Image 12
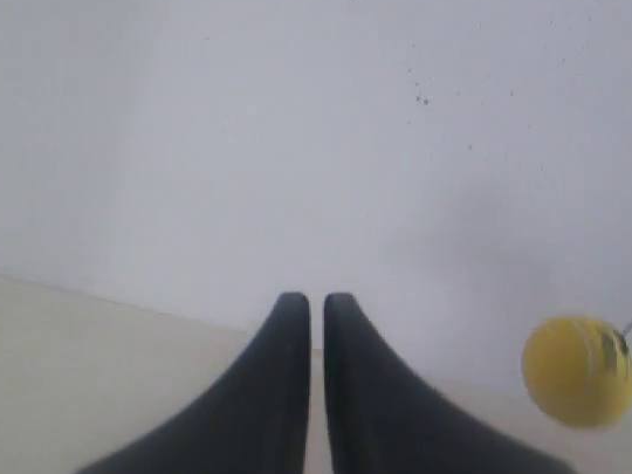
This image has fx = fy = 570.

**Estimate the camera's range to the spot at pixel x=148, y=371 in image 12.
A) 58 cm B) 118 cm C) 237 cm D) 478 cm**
A

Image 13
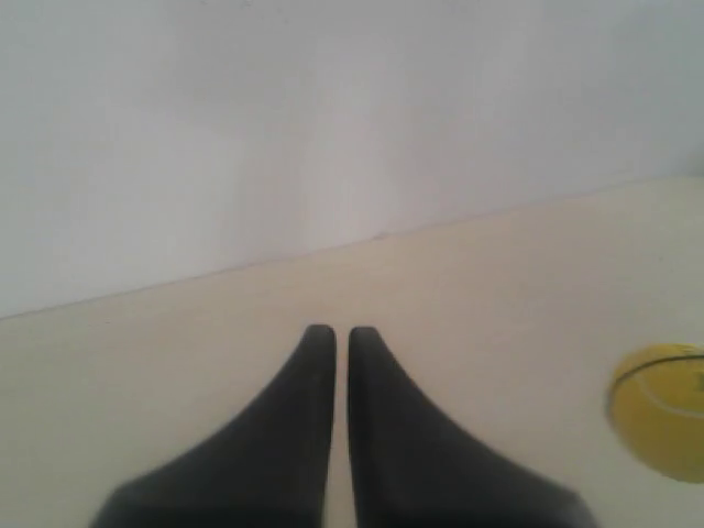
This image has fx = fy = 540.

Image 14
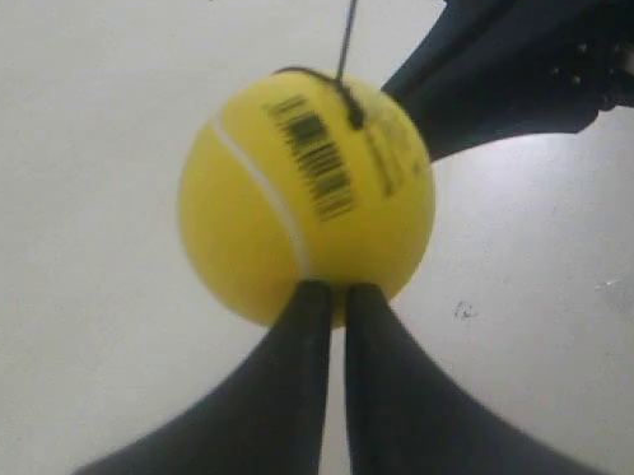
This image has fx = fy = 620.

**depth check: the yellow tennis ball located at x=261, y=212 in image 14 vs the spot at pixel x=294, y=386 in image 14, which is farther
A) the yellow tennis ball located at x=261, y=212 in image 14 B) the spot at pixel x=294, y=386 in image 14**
A

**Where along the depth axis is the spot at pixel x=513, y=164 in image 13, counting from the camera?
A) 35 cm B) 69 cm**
B

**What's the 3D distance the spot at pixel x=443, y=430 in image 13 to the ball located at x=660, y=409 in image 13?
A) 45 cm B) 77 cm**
A

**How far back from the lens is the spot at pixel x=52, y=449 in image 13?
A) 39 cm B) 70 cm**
A

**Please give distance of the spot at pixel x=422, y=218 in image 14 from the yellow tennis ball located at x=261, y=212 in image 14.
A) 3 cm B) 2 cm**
A

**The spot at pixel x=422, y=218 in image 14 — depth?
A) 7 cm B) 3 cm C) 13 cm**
C

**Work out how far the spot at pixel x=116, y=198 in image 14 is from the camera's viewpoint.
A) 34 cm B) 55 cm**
A

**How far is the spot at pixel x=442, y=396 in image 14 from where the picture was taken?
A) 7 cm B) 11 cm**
A

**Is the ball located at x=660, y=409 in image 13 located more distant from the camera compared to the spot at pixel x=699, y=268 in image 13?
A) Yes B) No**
B

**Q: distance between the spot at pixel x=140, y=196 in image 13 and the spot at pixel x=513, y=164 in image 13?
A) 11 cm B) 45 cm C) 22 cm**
B

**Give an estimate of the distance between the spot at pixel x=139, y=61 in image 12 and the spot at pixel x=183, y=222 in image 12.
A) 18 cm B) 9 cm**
A

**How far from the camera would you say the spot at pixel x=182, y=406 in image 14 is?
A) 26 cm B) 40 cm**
A

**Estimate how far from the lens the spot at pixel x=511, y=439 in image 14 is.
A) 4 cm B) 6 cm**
B

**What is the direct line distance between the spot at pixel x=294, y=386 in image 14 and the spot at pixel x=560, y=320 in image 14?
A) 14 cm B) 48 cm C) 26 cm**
C

